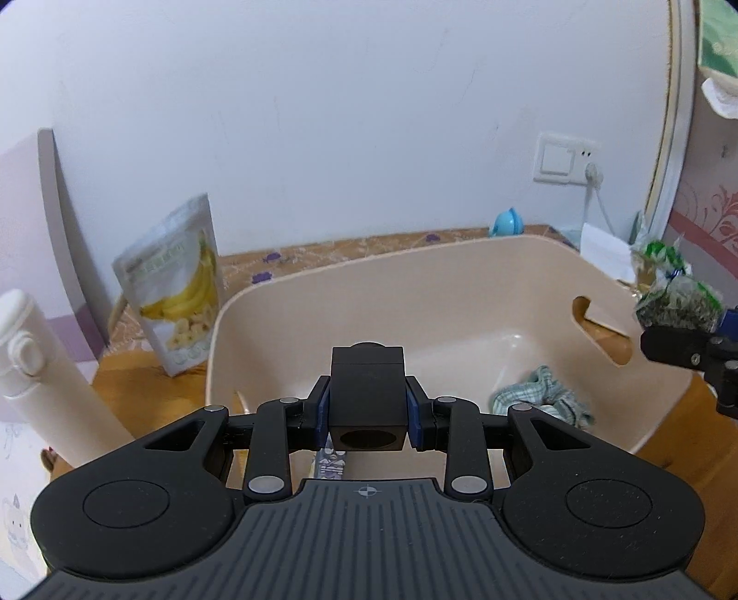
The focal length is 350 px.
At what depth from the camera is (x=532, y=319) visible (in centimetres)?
32.7

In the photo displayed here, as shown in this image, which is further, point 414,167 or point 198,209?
point 414,167

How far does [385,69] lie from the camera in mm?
390

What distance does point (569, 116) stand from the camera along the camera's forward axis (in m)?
0.465

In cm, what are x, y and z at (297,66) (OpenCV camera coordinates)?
(-9.2, -30.8, 36.7)

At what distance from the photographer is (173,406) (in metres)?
0.288

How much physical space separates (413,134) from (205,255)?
33.2 cm

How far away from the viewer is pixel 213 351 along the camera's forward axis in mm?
183

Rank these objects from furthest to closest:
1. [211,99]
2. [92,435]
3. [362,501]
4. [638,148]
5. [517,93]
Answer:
[638,148] > [517,93] > [211,99] > [92,435] > [362,501]

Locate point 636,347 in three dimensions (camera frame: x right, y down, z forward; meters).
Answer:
(0.213, 0.036, 0.210)

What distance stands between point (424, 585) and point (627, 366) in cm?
27.5

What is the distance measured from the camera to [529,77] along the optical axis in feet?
1.369

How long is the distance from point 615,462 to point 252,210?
0.508 metres

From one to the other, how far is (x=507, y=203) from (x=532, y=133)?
0.136 m

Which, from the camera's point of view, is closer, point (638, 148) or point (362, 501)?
point (362, 501)

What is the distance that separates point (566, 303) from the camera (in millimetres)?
286

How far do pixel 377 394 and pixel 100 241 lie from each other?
0.560 metres

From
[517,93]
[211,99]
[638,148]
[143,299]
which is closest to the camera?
[143,299]

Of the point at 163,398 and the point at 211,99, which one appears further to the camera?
the point at 211,99

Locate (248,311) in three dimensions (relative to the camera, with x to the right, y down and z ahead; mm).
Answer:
(-85, 7, 236)

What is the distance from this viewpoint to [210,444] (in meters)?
0.073

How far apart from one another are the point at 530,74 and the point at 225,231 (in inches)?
21.45

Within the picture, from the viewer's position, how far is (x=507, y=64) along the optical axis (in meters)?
0.402
